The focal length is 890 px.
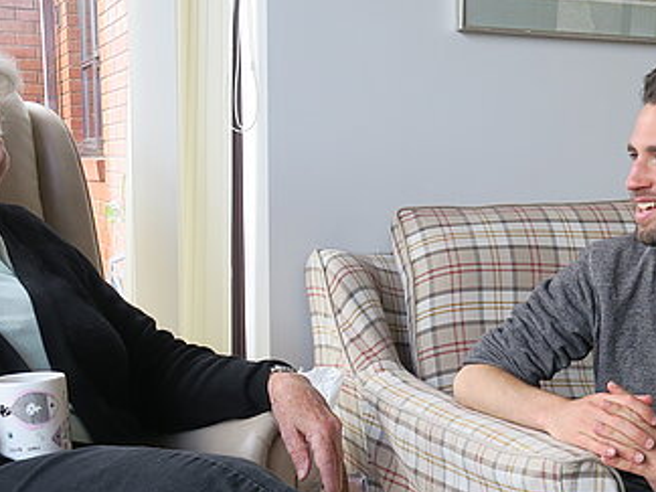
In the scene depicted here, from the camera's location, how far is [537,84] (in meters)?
2.16

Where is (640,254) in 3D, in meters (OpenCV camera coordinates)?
(0.50, 0.01, 1.43)

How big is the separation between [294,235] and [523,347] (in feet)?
2.22

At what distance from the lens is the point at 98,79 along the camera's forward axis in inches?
88.7

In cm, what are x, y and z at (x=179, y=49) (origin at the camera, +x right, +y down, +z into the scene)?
(-35, -46, 210)

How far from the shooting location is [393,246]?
70.9 inches

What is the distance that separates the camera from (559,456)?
43.5 inches

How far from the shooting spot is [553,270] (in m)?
1.79

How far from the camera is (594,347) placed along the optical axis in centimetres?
146

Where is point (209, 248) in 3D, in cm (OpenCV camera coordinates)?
(-29, 1, 215)

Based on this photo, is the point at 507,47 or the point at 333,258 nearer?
the point at 333,258

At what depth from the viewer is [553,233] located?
183 centimetres

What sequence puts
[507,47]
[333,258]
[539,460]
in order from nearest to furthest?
[539,460] → [333,258] → [507,47]

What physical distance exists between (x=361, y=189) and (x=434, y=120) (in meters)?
0.24

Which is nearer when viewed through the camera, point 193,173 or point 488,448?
point 488,448

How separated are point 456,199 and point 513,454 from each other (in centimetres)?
104

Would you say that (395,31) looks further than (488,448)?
Yes

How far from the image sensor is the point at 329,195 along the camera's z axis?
1972 mm

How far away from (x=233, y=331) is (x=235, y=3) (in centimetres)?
78

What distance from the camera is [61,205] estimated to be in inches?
63.8

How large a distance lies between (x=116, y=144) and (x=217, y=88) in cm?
31

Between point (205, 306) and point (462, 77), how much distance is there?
0.81 meters

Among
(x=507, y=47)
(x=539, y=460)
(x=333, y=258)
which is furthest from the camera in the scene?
(x=507, y=47)
